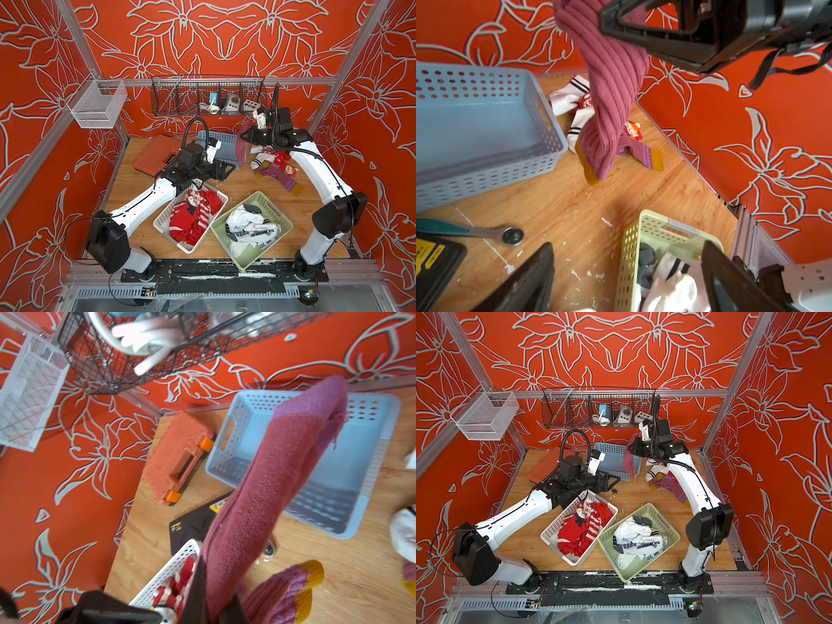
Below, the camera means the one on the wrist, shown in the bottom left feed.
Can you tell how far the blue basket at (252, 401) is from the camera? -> ~43.6 centimetres
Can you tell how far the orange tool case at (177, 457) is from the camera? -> ~55.5 centimetres
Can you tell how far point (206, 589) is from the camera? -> ~6.8 centimetres
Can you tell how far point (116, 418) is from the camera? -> ~71.7 centimetres
